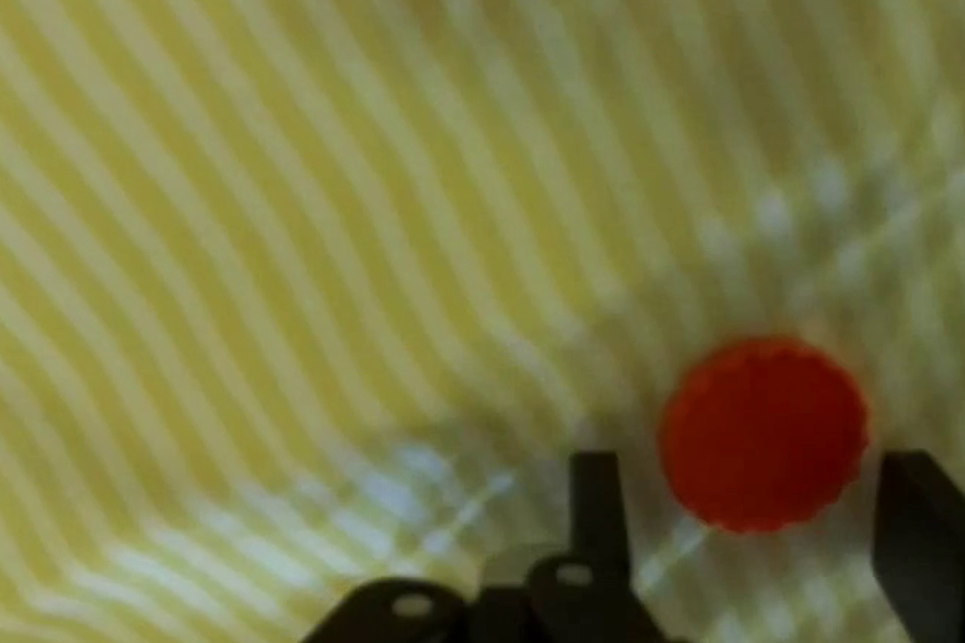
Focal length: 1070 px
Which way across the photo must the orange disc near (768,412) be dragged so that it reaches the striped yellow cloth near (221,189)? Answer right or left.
Left
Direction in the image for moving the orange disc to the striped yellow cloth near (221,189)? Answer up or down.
Up
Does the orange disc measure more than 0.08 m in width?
Nope
